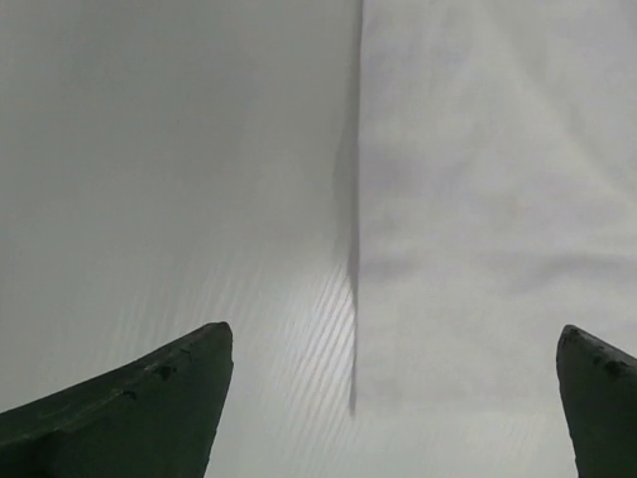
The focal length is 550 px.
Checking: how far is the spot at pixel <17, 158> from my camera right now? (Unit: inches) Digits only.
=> 10.8
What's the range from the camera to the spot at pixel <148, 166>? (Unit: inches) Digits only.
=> 10.9
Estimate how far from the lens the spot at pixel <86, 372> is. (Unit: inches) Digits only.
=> 11.3
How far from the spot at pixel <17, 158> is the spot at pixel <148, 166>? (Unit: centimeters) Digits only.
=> 5.7
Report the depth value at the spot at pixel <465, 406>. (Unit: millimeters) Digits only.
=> 306
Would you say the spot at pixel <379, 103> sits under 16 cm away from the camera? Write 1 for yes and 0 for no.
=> 0
